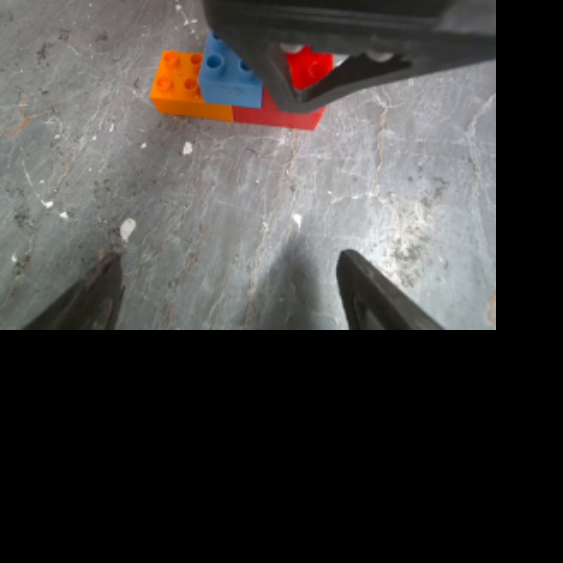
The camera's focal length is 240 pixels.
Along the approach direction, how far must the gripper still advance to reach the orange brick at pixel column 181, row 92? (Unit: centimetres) 7.3 cm.
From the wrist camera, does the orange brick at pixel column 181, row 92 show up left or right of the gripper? Left.
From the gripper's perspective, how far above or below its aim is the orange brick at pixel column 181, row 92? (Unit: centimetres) 4.4 cm up.
